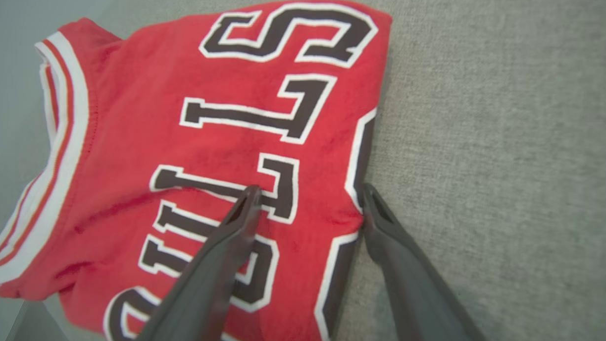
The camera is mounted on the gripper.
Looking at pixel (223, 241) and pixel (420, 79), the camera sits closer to pixel (223, 241).
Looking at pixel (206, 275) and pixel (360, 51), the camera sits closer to pixel (206, 275).
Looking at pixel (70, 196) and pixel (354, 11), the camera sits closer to pixel (354, 11).
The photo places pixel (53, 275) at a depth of 11.5 centimeters.
